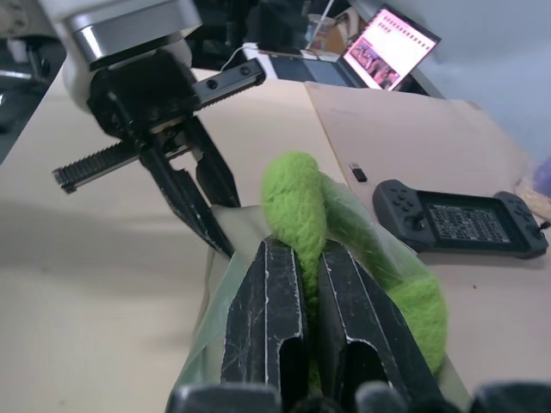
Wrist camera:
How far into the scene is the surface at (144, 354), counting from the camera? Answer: 24.8 centimeters
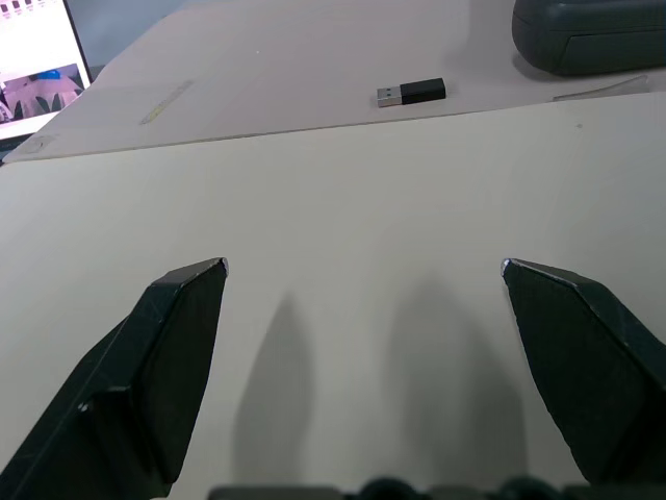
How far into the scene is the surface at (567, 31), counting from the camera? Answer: 16.9 centimeters
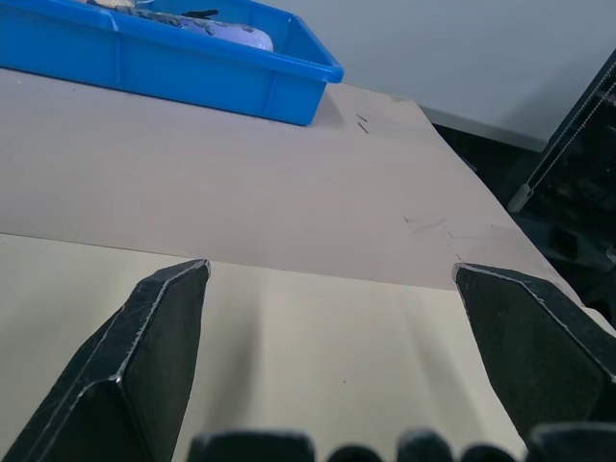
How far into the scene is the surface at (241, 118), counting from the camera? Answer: 34.2 centimeters
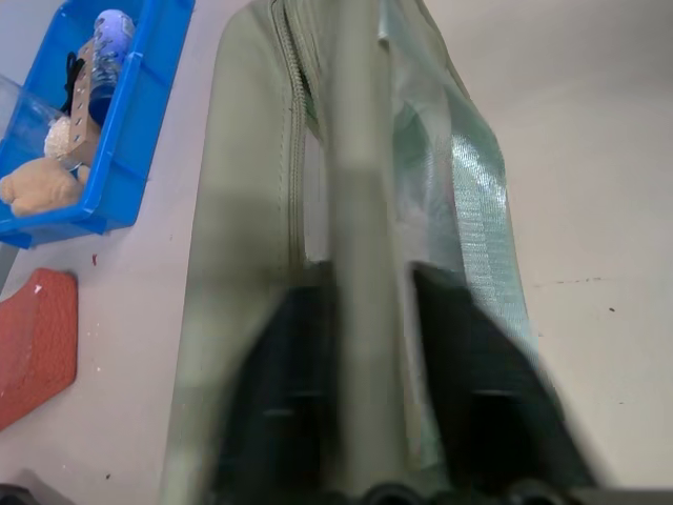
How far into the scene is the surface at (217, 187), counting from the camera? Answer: 11.8 centimeters
